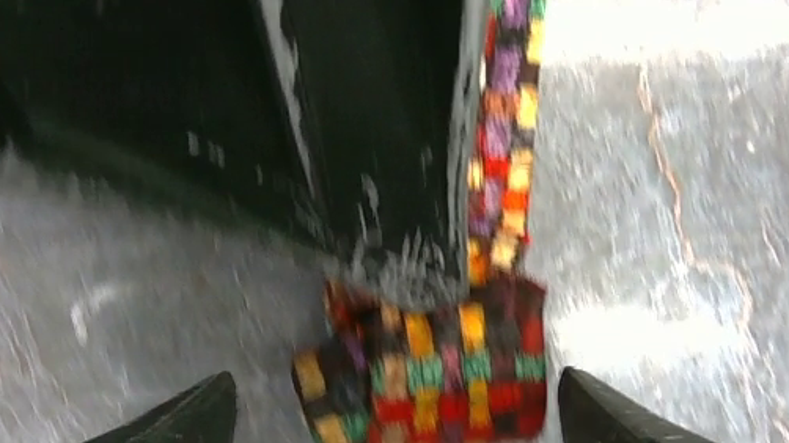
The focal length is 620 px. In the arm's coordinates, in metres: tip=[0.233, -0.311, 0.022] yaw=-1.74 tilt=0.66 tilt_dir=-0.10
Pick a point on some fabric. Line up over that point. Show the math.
Fabric: at (448, 379)
Where the gripper would land: (396, 387)
Gap right in the image: about 0.012 m
Gap up in the image: about 0.009 m
Image right, in the arm's axes = (cos(yaw), sin(yaw)) = (cos(-1.74), sin(-1.74)) = (-0.168, -0.986)
Image up, in the arm's axes = (-sin(yaw), cos(yaw)) = (0.986, -0.168)
Move = gap right * image right + gap up * image up = 0.012 * (-0.168, -0.986) + 0.009 * (0.986, -0.168) = (0.007, -0.013) m
Goal = tip + move = (0.233, -0.311) + (0.007, -0.013) = (0.240, -0.324) m
Distance to move = sqrt(0.007^2 + (-0.013)^2) = 0.015 m
Lined up already (within 0.02 m)? 0.015 < 0.02, so yes
